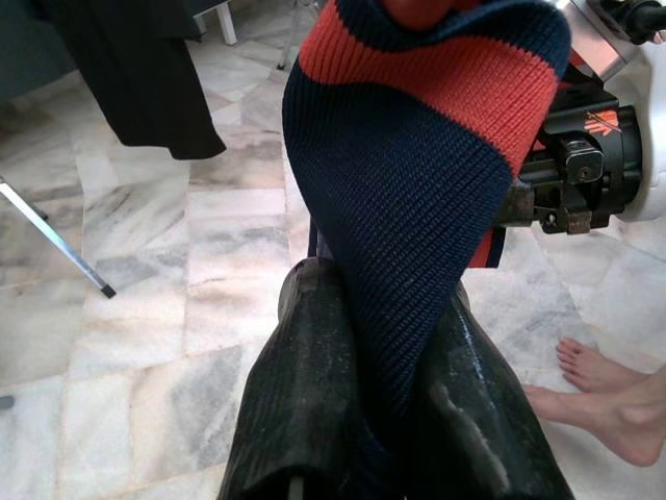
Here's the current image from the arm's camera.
Farther one, the point at (x=265, y=357) or the point at (x=594, y=277)?
The point at (x=594, y=277)

From where this photo was taken, how far away is the point at (x=152, y=243)?
1149 mm

Checking: how far is the point at (x=152, y=243) from the point at (x=594, y=277)?
1139 mm

Say which is nearer to the lens: the point at (x=172, y=432) or the point at (x=594, y=295).
The point at (x=172, y=432)

I want to know how far the point at (x=76, y=317) is from the camera.
1024 mm

Please verify whether the lens is less than 2000 mm from the point at (x=229, y=270). Reply YES or NO.
YES

How far from the point at (x=76, y=317) is the point at (x=229, y=270)?
385 mm

